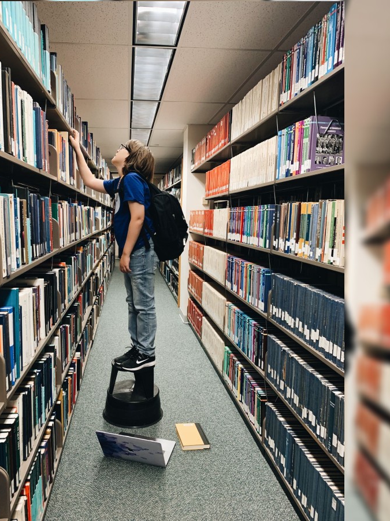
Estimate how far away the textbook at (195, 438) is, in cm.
232.0
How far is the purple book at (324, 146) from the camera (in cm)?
181.5
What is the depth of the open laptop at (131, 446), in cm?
199.2
